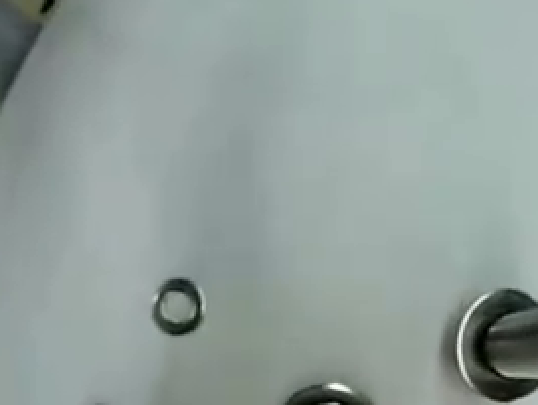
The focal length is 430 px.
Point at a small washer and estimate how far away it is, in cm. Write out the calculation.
Position in the image: (176, 304)
Edges: (177, 278), (177, 335)
Size in the image = 335 - 278 = 57 px
Actual size ≈ 1.9 cm
Depth = focal length × actual size / size in the image = 430 × 1.9 / 57 = 14.3 cm
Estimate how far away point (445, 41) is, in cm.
16.6
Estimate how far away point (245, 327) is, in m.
0.139
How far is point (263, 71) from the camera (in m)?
0.163
